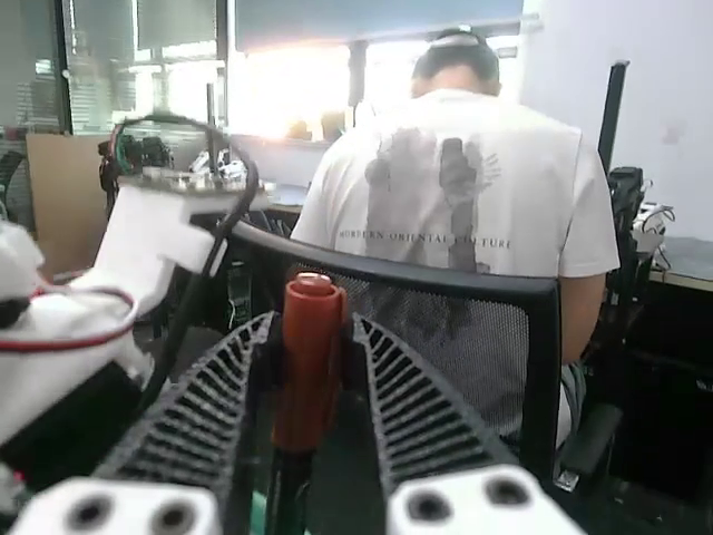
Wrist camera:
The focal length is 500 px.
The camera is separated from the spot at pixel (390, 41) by 2.2 meters.
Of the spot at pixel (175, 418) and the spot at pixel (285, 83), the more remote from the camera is the spot at pixel (285, 83).
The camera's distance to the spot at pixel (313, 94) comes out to 2.5 meters.
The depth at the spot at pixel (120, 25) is 2.6 meters.
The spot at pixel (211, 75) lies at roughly 2.7 meters from the camera.
